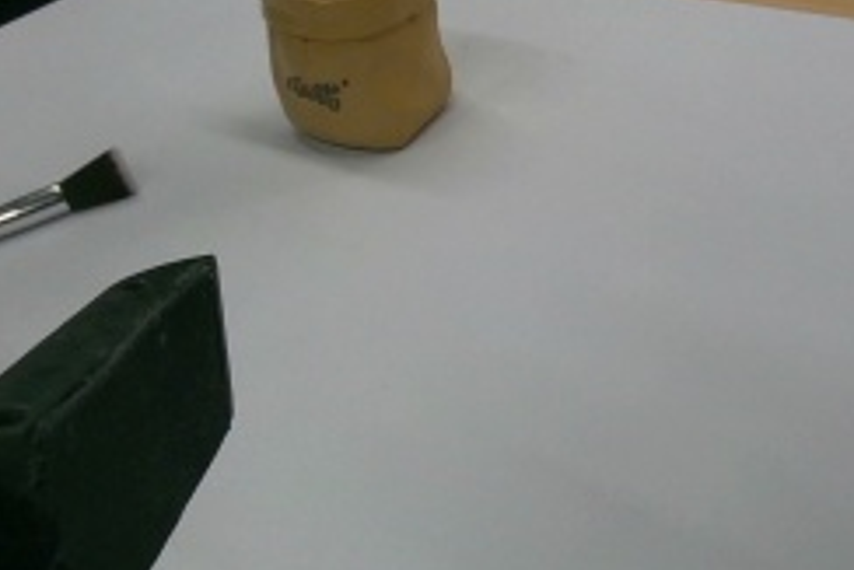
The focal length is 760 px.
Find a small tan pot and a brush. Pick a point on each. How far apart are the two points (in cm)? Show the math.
Small tan pot: at (358, 61), depth ~ 32.3 cm
Brush: at (96, 183), depth ~ 35.0 cm
Offset in the image plane ~ 13.5 cm
Depth offset = 35.0 - 32.3 = 2.7 cm
Distance = sqrt(offset in the image plane**2 + depth offset**2) = sqrt(13.5**2 + 2.7**2) = 13.8 cm
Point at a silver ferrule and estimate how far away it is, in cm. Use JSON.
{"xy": [33, 208], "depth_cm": 34.4}
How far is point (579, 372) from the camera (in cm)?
24.3
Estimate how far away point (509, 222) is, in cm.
30.5
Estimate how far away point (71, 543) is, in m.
0.063
